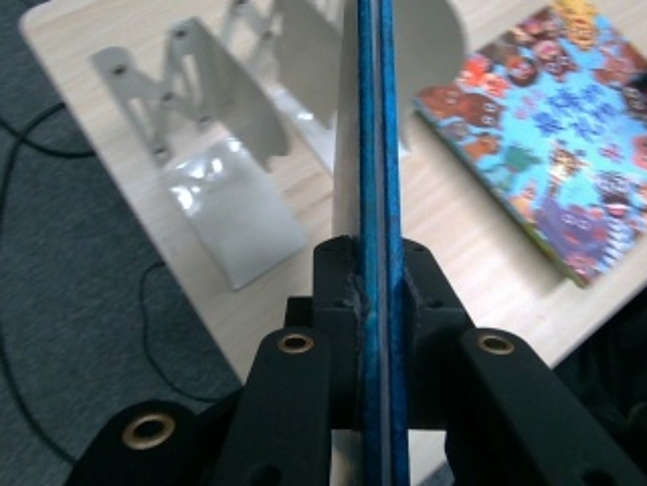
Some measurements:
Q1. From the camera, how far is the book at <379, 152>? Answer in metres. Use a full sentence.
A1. From the viewpoint of this photo, the book at <379, 152> is 0.094m away.

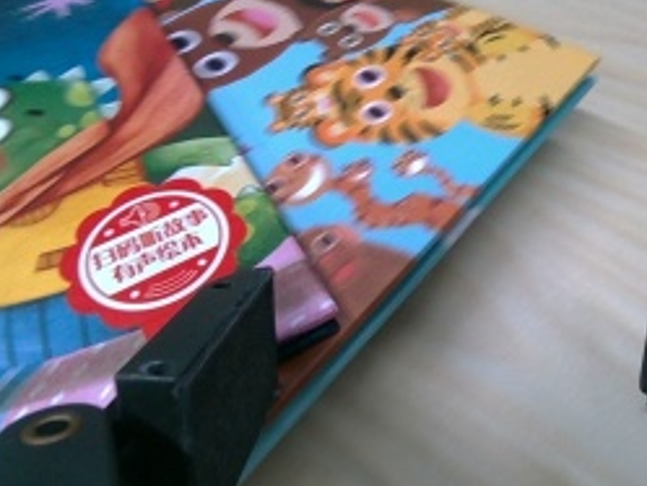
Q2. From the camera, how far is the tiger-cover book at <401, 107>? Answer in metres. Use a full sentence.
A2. From the viewpoint of this photo, the tiger-cover book at <401, 107> is 0.149m away.

